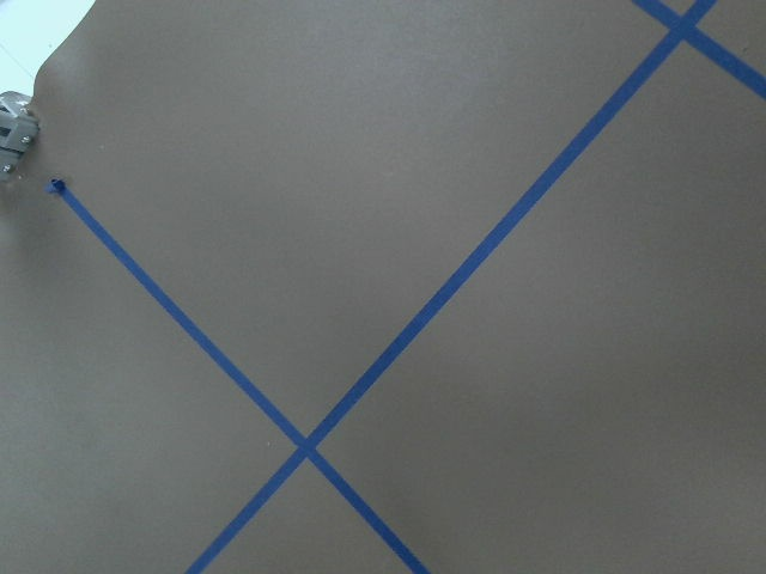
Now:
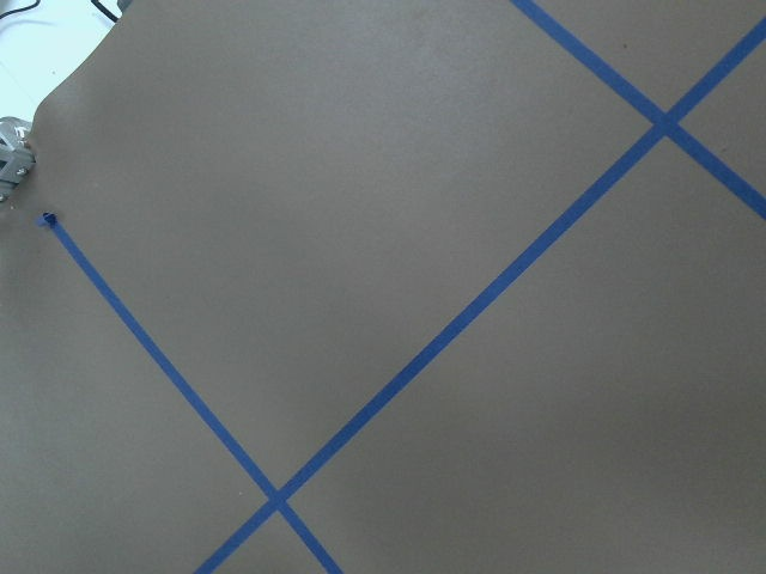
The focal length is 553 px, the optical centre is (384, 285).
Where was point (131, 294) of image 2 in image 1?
[144, 254]
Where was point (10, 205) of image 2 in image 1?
[17, 174]
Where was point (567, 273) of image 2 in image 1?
[588, 192]
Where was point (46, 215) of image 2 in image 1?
[54, 182]
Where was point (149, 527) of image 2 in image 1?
[179, 485]
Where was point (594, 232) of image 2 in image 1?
[613, 148]
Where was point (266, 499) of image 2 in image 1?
[295, 447]
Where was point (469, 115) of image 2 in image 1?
[477, 38]
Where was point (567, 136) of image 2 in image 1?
[580, 51]
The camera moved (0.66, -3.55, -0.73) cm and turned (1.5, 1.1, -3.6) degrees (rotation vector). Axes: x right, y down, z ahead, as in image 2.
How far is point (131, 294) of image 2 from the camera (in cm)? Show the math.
Same point in image 1: (144, 254)
Lens distortion: small
With the camera's turn undone = (144, 254) rotated by (-1.5, -1.1, 3.6) degrees = (134, 253)
Disparity in y = 253 - 294 = -41 px
Pixels from centre = 253 - 285 = -32 px
Depth = (focal length * move down - pixels from centre * move ahead) / disparity = (553 * (-3.55) - (-32) * (-0.73)) / (-41) = (-1963.15 - 23.36) / (-41) = -1986.51 / (-41) = 48.5 cm
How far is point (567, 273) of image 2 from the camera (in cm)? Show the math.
Same point in image 1: (588, 192)
Lens distortion: small
With the camera's turn undone = (588, 192) rotated by (-1.5, -1.1, 3.6) degrees = (580, 220)
Disparity in y = 220 - 273 = -53 px
Pixels from centre = 220 - 285 = -65 px
Depth = (focal length * move down - pixels from centre * move ahead) / disparity = (553 * (-3.55) - (-65) * (-0.73)) / (-53) = (-1963.15 - 47.45) / (-53) = -2010.6 / (-53) = 37.9 cm
